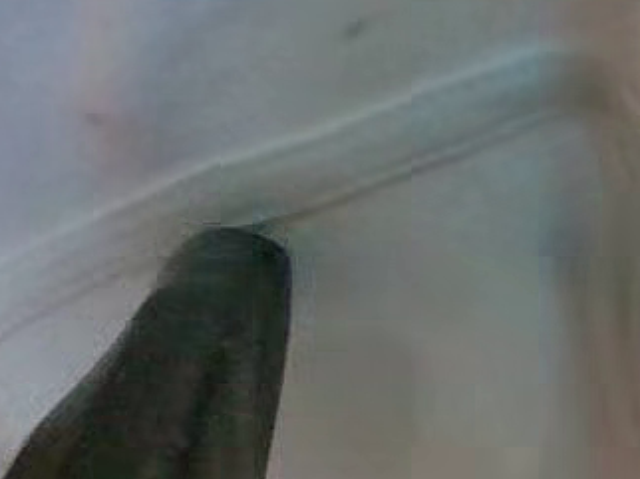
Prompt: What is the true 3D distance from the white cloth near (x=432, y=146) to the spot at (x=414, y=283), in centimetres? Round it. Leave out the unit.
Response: 2

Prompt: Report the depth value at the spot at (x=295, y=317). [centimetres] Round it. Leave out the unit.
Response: 11

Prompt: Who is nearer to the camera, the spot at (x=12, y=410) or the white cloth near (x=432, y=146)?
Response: white cloth near (x=432, y=146)

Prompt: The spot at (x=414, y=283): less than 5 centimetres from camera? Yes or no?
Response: No

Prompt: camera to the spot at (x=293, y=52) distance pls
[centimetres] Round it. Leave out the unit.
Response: 10

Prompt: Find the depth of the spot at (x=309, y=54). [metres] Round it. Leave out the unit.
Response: 0.10

